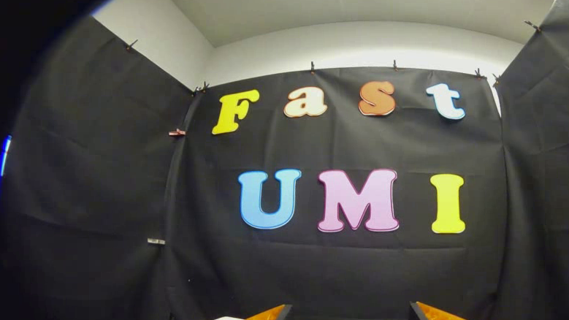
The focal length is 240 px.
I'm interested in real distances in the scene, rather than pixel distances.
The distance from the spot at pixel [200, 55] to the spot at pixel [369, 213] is 231.3 cm.
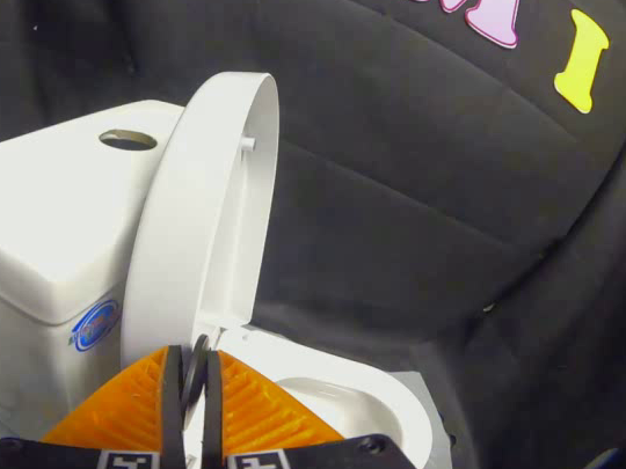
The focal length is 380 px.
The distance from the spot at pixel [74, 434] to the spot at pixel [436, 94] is 84.4 cm.
